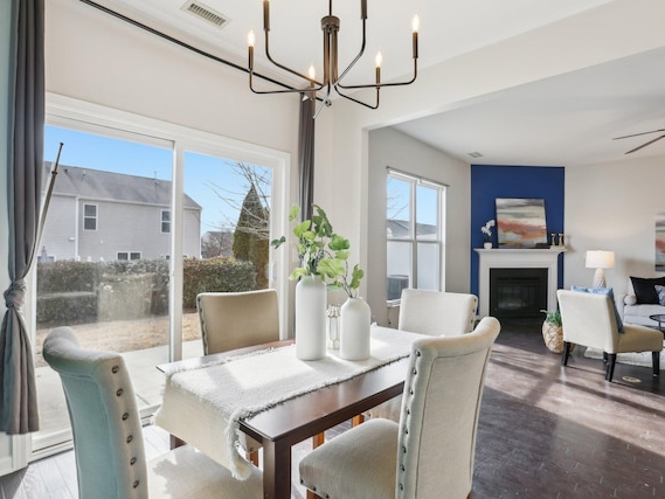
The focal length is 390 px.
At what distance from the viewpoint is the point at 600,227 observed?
652 cm

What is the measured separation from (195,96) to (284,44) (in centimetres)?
78

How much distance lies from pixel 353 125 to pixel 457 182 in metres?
3.14

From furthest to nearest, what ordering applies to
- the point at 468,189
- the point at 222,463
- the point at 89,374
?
1. the point at 468,189
2. the point at 222,463
3. the point at 89,374

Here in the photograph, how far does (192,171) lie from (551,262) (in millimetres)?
6195

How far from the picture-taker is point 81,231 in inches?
96.7

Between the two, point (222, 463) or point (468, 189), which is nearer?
point (222, 463)

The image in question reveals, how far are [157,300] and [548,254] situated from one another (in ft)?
20.8

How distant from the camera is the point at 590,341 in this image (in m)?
3.72

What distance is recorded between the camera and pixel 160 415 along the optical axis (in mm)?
1481

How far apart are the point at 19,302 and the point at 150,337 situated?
0.90 meters

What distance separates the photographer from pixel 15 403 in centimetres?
199

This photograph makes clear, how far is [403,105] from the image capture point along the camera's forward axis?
3376 mm

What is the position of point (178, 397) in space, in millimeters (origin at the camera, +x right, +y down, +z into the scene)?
(-573, 551, 1435)

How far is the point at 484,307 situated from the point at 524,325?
66cm

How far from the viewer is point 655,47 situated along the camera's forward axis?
2216mm

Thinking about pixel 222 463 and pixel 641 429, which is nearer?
pixel 222 463

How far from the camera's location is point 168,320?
2.89 meters

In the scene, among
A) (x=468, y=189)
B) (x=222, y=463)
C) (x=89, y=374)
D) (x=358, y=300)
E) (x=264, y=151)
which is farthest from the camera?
(x=468, y=189)

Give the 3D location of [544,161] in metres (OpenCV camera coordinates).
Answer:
(3.59, -1.49, 6.55)

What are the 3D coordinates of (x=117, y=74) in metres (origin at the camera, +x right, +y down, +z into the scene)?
(-1.38, -1.12, 2.48)

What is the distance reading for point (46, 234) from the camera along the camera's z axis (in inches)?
90.8

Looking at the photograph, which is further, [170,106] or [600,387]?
[600,387]
